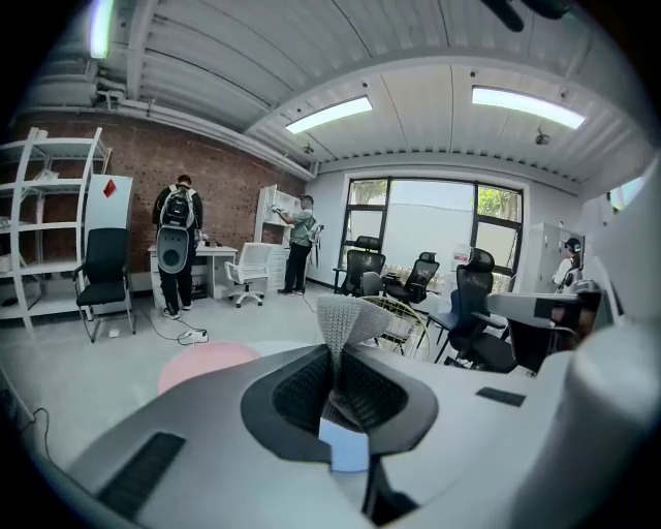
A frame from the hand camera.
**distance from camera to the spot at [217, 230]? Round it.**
Maybe 219cm.

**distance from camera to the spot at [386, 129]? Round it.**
Maybe 181cm.

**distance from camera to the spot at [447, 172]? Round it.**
Maybe 204cm.

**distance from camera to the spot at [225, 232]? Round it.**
Maybe 231cm.

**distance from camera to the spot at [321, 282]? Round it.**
Maybe 355cm.

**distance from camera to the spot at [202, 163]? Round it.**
Maybe 171cm.

